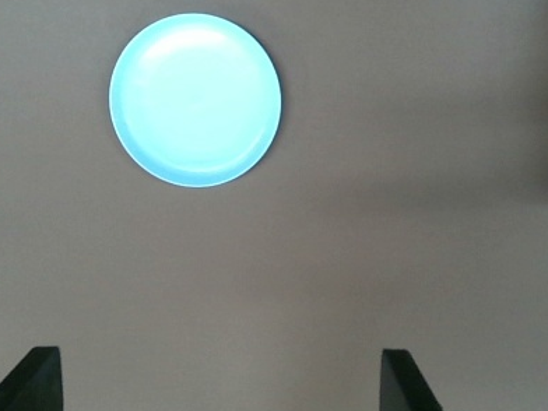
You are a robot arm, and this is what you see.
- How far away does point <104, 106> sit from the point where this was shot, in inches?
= 23.3
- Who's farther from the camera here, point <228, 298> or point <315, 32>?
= point <228, 298>
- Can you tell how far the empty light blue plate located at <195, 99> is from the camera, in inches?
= 22.9
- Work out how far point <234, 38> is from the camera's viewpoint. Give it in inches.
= 21.9
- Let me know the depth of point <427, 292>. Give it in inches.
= 25.4
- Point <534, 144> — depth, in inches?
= 23.4
